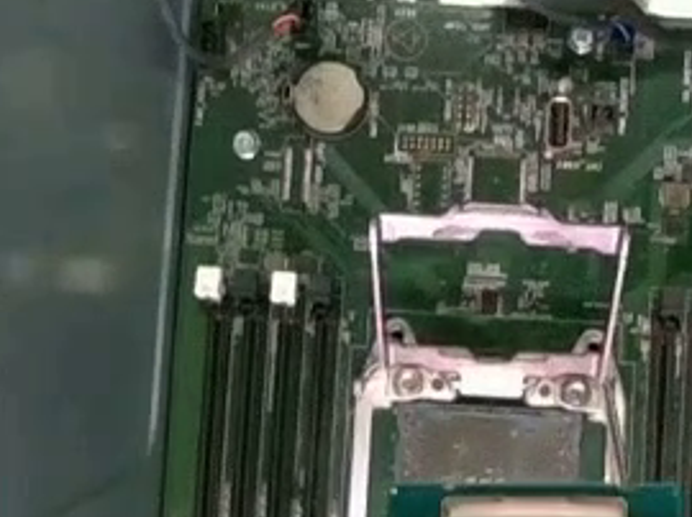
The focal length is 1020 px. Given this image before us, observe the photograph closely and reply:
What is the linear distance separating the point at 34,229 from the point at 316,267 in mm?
97

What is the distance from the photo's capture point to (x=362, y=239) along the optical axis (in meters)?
0.292

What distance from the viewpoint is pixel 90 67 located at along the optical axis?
23.3cm

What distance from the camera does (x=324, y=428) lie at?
29.0 centimetres

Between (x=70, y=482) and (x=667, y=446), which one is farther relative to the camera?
(x=667, y=446)

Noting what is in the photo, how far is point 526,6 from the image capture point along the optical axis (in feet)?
0.936

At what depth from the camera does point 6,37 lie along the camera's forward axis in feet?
0.634

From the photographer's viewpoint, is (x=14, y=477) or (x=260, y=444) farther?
(x=260, y=444)

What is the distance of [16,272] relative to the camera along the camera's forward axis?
0.679 feet

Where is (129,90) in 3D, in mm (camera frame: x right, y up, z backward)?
(-53, 42, -258)

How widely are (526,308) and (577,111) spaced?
5.8cm

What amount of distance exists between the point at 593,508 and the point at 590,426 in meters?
0.127

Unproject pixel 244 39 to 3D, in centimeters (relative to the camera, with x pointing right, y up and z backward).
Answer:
(-2.9, 6.4, -29.8)

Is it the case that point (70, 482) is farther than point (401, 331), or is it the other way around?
point (401, 331)

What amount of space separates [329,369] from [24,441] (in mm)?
96

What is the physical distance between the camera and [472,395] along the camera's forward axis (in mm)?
282

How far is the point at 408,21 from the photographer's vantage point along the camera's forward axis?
29.2cm

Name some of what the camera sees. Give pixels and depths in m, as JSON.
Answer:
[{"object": "thin silvery cpu cover", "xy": [501, 272], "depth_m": 0.286}]
